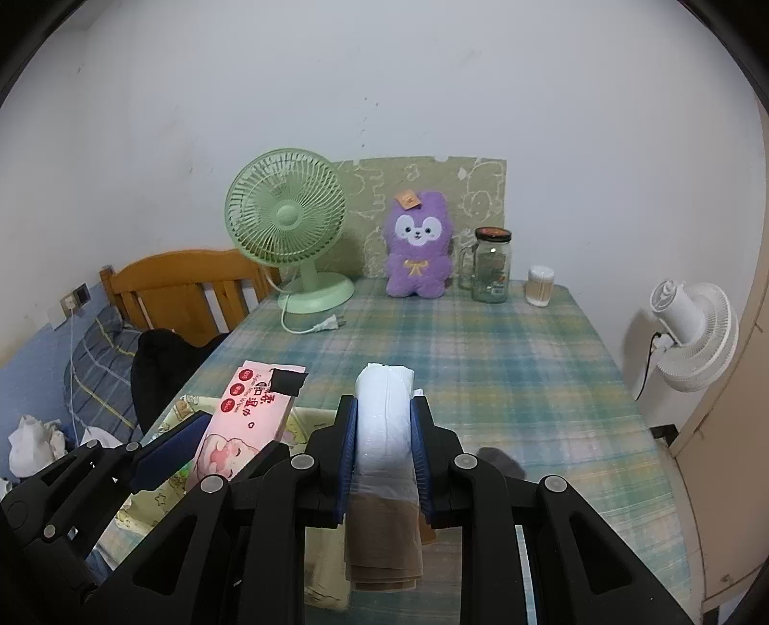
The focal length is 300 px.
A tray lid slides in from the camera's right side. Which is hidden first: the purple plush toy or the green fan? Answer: The purple plush toy.
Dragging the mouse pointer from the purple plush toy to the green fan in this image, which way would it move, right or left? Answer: Left.
